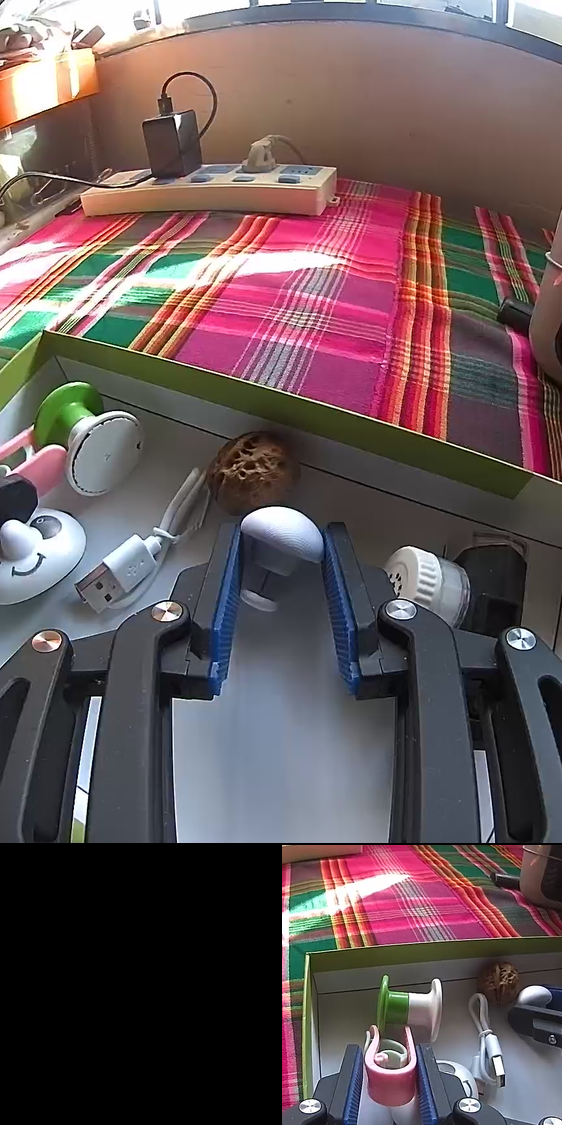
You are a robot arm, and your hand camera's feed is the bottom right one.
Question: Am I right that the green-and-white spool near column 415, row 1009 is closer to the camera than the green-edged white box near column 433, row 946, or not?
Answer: yes

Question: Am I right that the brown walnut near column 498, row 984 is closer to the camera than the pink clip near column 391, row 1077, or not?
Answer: no

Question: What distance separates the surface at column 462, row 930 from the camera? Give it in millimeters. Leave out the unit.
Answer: 232

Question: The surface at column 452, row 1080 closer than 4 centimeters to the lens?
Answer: no

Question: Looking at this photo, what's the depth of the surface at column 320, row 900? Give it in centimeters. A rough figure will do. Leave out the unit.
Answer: 23

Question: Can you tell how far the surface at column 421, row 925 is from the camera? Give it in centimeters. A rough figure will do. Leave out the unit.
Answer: 23

